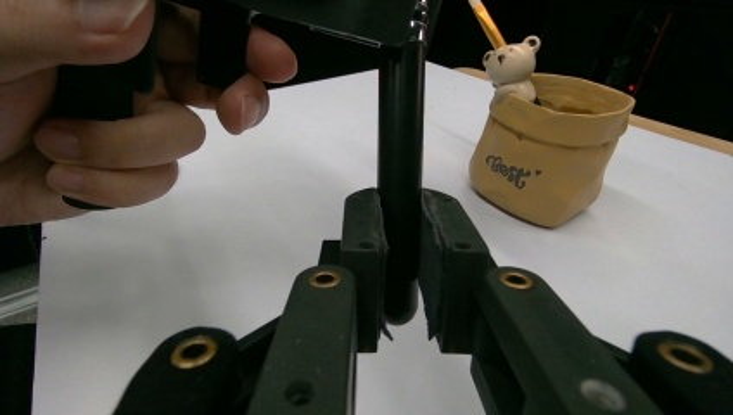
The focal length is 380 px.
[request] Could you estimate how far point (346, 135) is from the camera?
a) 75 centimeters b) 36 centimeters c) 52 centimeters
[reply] b
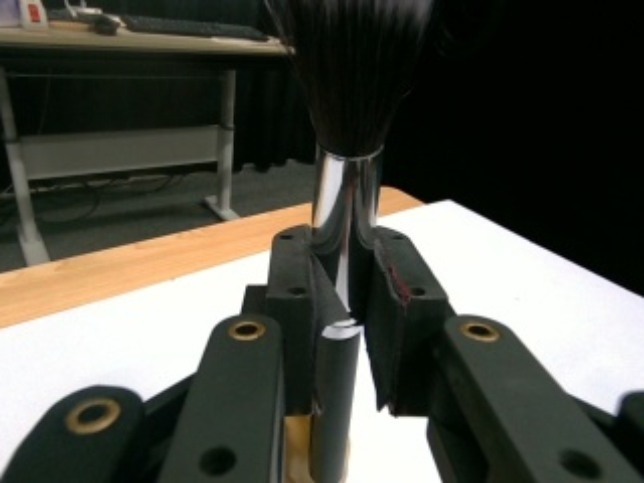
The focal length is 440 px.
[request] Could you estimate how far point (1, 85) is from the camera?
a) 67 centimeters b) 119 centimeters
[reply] b
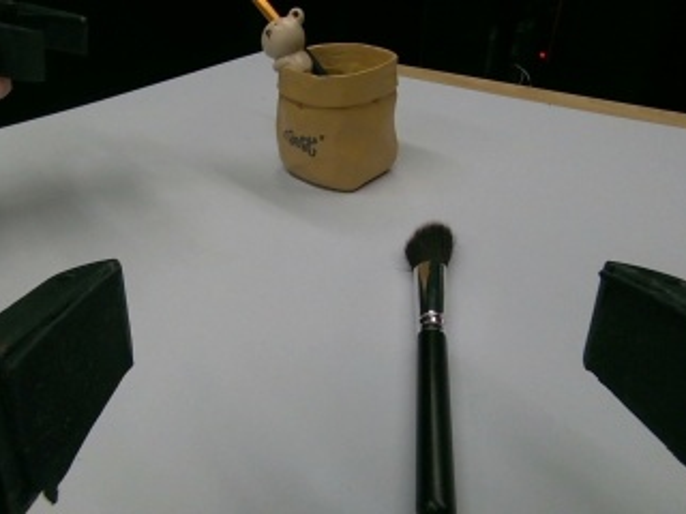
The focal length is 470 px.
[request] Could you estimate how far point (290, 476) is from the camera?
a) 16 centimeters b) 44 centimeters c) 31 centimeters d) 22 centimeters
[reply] a
